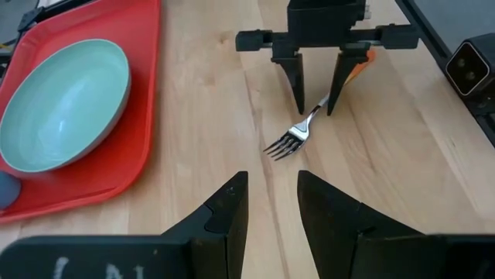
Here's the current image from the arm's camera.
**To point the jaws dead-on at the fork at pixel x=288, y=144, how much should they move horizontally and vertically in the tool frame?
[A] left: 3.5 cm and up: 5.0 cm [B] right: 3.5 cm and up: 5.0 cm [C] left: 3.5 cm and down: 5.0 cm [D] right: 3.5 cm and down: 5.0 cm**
[D]

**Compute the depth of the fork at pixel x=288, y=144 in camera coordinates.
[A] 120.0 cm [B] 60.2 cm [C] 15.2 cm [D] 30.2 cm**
[D]

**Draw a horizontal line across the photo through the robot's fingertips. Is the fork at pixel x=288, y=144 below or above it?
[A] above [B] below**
[A]

